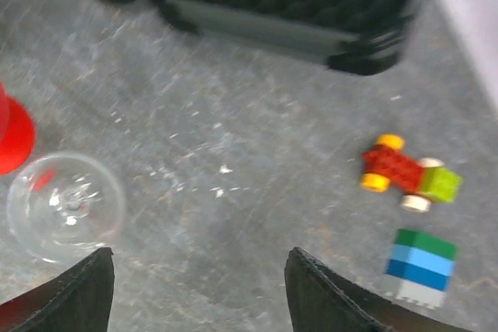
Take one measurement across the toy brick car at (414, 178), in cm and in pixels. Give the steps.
Actual span ≈ 11.1 cm
Edge pixels: (364, 153), (454, 198)
Span in the image = √((454 - 364)² + (198 - 153)²) = 101 px
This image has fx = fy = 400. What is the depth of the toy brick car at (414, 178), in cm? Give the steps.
Depth = focal length × actual span / span in the image = 400 × 11.1 / 101 = 44.0 cm
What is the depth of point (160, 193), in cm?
39.8
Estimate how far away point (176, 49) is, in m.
0.395
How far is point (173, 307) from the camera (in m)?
0.408
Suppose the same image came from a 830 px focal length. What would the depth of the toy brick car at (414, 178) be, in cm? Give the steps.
Depth = focal length × actual span / span in the image = 830 × 11.1 / 101 = 91.2 cm
